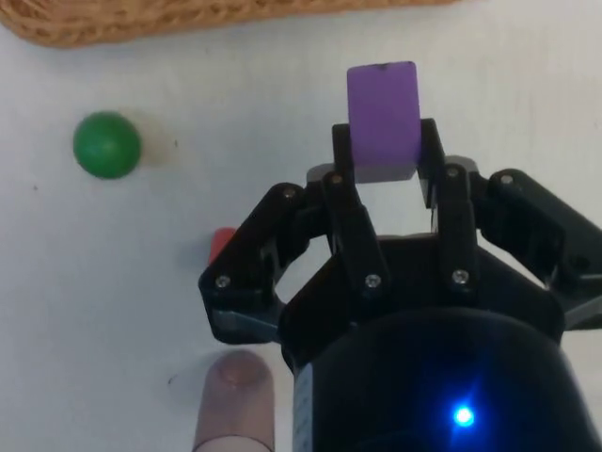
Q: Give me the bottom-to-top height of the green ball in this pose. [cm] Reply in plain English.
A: The green ball stands 3.9 cm high.
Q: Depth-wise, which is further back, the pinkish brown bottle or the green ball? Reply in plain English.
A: Between the green ball and the pinkish brown bottle, the one that lies farther from the camera is the pinkish brown bottle.
